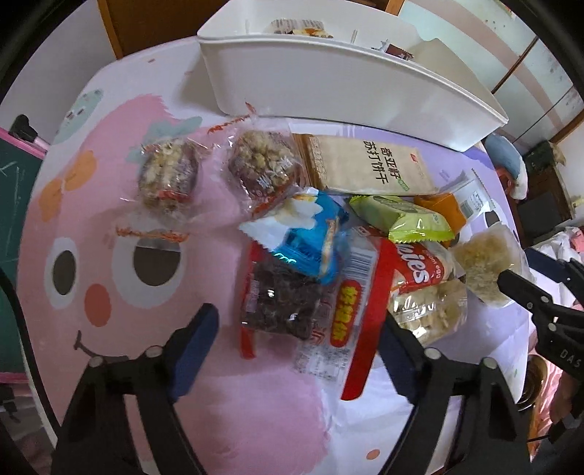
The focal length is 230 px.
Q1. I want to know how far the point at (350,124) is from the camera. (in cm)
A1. 19cm

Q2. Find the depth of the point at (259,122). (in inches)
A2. 7in

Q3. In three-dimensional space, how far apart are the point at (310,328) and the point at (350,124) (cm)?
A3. 18cm

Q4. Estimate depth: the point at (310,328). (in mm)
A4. 107mm

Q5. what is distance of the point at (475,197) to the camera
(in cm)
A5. 16cm

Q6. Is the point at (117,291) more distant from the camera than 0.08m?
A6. yes

